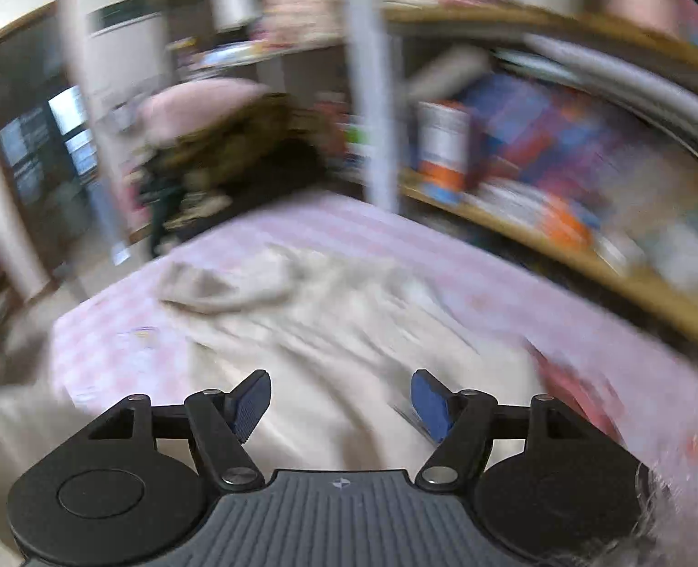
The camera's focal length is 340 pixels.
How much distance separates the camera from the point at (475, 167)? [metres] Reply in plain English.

In camera coordinates, the point at (475, 167) has a depth of 0.461 metres.

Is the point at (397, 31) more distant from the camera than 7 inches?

yes

